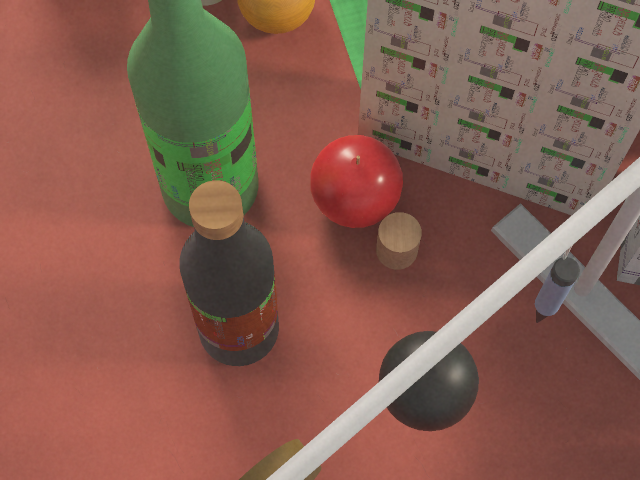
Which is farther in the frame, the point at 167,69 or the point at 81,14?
the point at 81,14

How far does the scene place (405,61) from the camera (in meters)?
0.824

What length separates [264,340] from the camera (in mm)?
863

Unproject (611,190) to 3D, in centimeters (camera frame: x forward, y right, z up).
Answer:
(66.0, 15.8, 2.7)

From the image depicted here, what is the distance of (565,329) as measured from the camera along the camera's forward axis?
90.6 centimetres

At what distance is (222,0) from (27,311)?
0.304 metres

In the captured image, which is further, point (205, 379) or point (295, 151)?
point (295, 151)

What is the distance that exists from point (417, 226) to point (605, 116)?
170mm

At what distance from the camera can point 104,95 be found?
97.7cm

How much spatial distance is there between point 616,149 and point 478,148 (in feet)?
0.363

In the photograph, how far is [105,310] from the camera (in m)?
0.910

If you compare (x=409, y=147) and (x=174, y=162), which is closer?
(x=174, y=162)

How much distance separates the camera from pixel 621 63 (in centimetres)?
73.3

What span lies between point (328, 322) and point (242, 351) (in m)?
0.079

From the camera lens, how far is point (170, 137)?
793mm

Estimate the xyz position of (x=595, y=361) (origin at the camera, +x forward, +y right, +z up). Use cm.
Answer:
(89.7, 20.3, -9.0)

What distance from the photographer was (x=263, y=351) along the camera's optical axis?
0.884 metres
